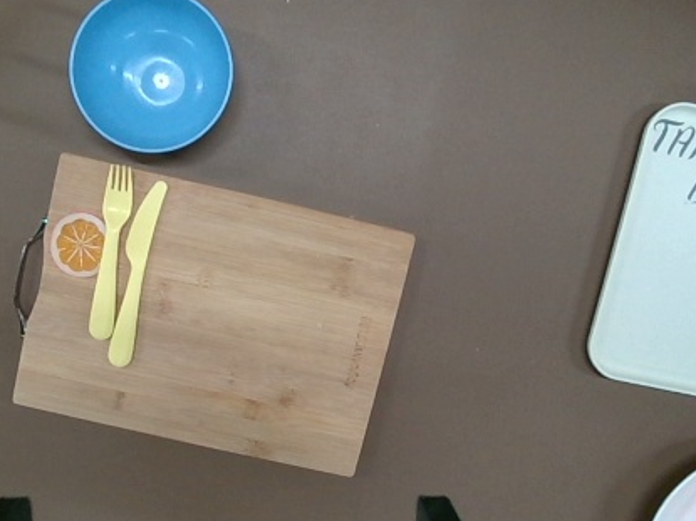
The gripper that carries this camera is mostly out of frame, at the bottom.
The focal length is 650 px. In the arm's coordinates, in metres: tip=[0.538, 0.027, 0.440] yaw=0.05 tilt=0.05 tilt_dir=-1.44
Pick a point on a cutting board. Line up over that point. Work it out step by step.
Cutting board: pixel (270, 299)
Where the gripper would land: (254, 267)
Gap right in the picture ≈ 0.015 m
Gap up in the picture ≈ -0.029 m
Picture right, in the arm's axes = (cos(yaw), sin(yaw)) = (cos(0.05), sin(0.05)) = (0.999, 0.050)
Picture up, in the arm's axes = (-sin(yaw), cos(yaw)) = (-0.050, 0.999)
Move = gap right × picture right + gap up × picture up = 0.015 × (0.999, 0.050) + (-0.029) × (-0.050, 0.999) = (0.016, -0.028) m
Target = tip + move = (0.538, 0.027) + (0.016, -0.028) = (0.554, -0.001) m
Distance to move = √(0.016² + (-0.028)²) = 0.032 m
Lined up to begin with (within 0.02 m)? 0.032 ≥ 0.02, so no
